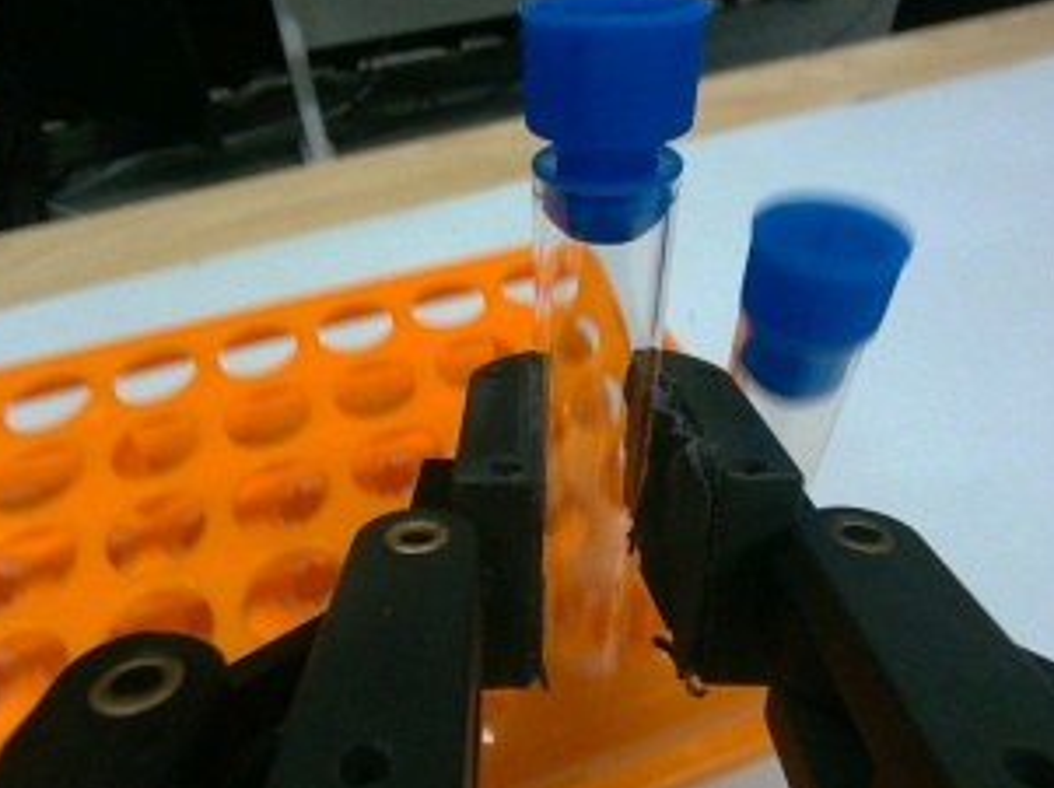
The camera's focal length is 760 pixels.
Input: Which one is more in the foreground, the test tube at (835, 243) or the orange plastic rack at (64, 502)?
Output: The test tube.
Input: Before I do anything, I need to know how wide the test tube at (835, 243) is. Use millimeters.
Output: Roughly 14 mm.
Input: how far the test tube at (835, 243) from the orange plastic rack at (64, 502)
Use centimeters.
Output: Roughly 14.1 cm.
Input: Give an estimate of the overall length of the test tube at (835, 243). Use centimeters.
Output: Roughly 2.6 cm.
